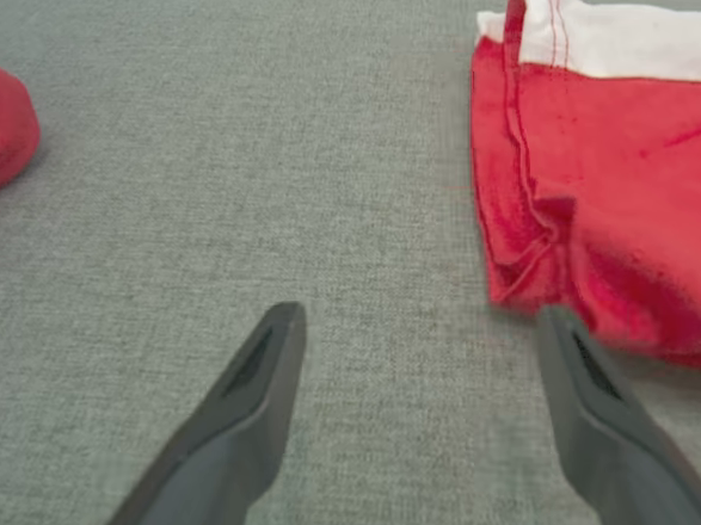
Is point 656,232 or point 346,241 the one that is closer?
point 656,232

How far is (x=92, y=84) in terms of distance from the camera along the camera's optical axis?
0.227 m

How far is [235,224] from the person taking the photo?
0.169 metres

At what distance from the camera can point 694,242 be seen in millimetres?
141

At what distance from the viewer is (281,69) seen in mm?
225

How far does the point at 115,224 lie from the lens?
0.568 feet

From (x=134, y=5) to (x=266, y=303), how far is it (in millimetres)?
197

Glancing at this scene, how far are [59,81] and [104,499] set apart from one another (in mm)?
172

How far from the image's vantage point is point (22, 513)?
12.1cm

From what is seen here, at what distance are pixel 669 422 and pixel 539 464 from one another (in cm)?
3.1

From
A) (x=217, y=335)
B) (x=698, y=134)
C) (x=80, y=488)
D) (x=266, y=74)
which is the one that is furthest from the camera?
(x=266, y=74)

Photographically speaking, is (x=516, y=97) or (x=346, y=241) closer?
(x=346, y=241)

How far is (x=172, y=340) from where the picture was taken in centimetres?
14.5

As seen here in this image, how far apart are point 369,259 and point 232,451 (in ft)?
0.288

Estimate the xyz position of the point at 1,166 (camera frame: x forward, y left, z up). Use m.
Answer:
(0.181, 0.103, 0.028)

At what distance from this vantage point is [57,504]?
12.2cm

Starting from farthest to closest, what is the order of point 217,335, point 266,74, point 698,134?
point 266,74
point 698,134
point 217,335

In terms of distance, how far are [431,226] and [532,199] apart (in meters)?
0.028

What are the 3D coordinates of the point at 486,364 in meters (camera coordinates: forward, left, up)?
(0.134, -0.032, -0.024)

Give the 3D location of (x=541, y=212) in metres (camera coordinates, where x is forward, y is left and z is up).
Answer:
(0.149, -0.050, 0.013)

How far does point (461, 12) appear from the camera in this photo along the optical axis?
25.4cm

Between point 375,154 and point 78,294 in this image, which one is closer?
point 78,294

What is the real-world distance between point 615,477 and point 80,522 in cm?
10.4
